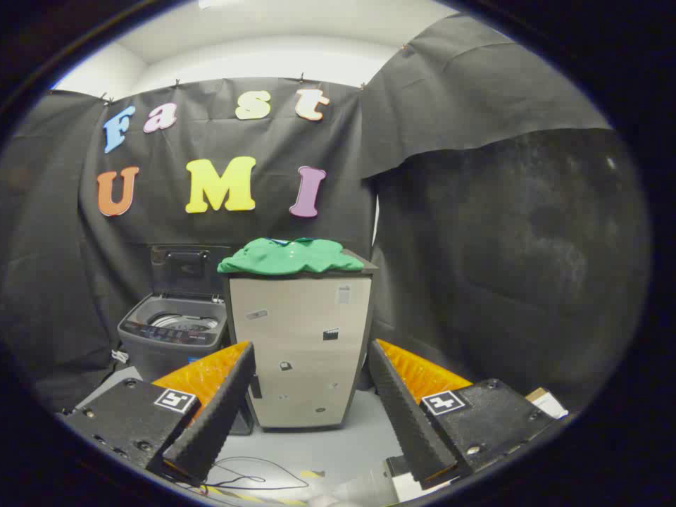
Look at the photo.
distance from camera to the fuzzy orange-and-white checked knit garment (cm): no fuzzy orange-and-white checked knit garment in this image
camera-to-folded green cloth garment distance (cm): 59.2
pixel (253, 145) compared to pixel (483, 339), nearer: pixel (483, 339)
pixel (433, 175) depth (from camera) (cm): 72.8
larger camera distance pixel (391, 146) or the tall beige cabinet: pixel (391, 146)
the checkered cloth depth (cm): not in this picture
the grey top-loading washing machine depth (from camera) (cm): 49.3
